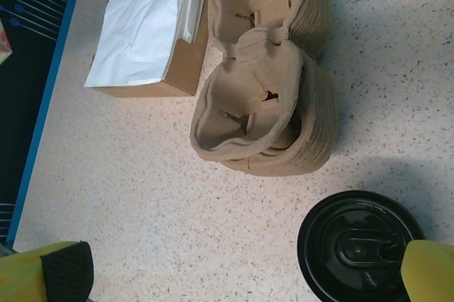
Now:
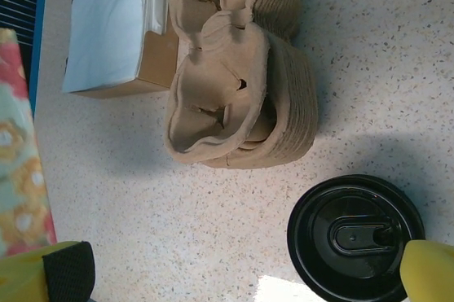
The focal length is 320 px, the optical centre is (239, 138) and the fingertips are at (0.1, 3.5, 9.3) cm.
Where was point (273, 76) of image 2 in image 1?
[302, 90]
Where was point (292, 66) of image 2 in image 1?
[319, 84]
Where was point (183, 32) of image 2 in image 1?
[219, 42]
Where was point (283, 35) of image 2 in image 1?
[311, 56]
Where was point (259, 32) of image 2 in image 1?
[294, 49]
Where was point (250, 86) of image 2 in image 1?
[282, 96]
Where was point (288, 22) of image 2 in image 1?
[317, 45]
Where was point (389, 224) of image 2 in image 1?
[395, 240]
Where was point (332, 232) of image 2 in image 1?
[340, 243]
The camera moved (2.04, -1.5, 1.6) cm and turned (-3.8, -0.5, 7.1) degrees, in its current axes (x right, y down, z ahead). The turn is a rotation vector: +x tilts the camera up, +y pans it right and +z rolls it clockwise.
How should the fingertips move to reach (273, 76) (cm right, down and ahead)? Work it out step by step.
In image 1: (302, 90)
Lens distortion: small
Corrected for the turn = (302, 90) rotated by (3.8, 0.5, -7.1) degrees = (298, 60)
Disparity in x = 298 - 273 = 25 px
Pixels from centre = 298 - 239 = 59 px
Depth = (focal length * move right - pixels from centre * move ahead) / disparity = (320 * 2.04 - 59 * 1.6) / 25 = (652.8 - 94.4) / 25 = 558.4 / 25 = 22.3 cm
Right of the camera = (x - centre x) * depth / focal length = (273 - 239) * 22.3 / 320 = 2.4 cm
Down from the camera = (y - centre y) * depth / focal length = (76 - 138) * 22.3 / 320 = -4.3 cm
From the fingertips = (right, down, depth) - fingertips = (2.4, -4.3, 22.3) - (0.1, 3.5, 9.3) = (2.3, -7.8, 13.0) cm
Is that point where the fingertips would close? no
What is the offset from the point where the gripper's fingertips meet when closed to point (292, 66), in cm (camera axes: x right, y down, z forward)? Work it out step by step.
In image 1: (319, 84)
Lens distortion: small
Corrected for the turn = (319, 84) rotated by (3.8, 0.5, -7.1) degrees = (314, 52)
Disparity in x = 314 - 292 = 22 px
Pixels from centre = 314 - 239 = 75 px
Depth = (focal length * move right - pixels from centre * move ahead) / disparity = (320 * 2.04 - 75 * 1.6) / 22 = (652.8 - 120) / 22 = 532.8 / 22 = 24.2 cm
Right of the camera = (x - centre x) * depth / focal length = (292 - 239) * 24.2 / 320 = 4.0 cm
Down from the camera = (y - centre y) * depth / focal length = (66 - 138) * 24.2 / 320 = -5.4 cm
From the fingertips = (right, down, depth) - fingertips = (4.0, -5.4, 24.2) - (0.1, 3.5, 9.3) = (3.9, -8.9, 14.9) cm
Is that point where the fingertips would close? no
